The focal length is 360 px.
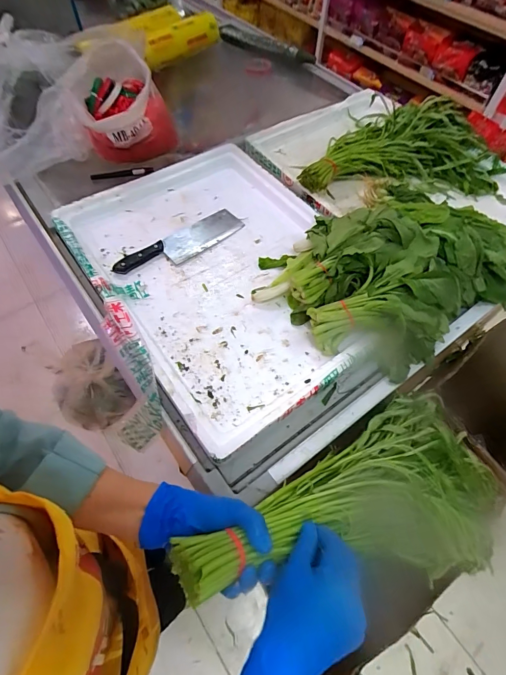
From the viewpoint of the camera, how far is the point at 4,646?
226mm

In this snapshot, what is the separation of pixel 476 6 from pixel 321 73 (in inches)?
43.49

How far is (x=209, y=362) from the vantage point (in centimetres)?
57.2

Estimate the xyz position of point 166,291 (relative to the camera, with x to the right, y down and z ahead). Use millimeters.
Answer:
(-158, -85, 655)

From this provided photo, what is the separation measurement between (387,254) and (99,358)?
1.251 meters

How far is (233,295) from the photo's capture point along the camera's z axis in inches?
25.72

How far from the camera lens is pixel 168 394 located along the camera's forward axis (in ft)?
1.702

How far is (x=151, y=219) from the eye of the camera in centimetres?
74.2

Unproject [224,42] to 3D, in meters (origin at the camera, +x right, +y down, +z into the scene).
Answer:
(-0.095, -0.975, 1.183)

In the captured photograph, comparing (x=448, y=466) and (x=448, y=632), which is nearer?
(x=448, y=466)

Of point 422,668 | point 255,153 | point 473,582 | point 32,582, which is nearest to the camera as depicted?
point 32,582

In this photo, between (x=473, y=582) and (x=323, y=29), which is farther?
(x=323, y=29)

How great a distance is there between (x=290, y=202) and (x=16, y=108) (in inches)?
27.78

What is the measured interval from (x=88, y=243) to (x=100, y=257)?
44mm

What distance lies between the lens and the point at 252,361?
1.910 ft

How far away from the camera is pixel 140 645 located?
556 millimetres

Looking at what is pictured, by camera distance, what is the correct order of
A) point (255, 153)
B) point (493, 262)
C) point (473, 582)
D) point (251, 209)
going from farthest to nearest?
1. point (473, 582)
2. point (255, 153)
3. point (251, 209)
4. point (493, 262)

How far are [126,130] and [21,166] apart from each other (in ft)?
0.821

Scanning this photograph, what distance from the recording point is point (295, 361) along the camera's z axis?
0.586 metres

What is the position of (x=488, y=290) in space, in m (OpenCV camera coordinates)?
(0.416, -0.083, 0.631)

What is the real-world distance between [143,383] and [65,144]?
589 millimetres

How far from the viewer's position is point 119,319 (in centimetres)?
57.6

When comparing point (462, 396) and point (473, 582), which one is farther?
point (473, 582)
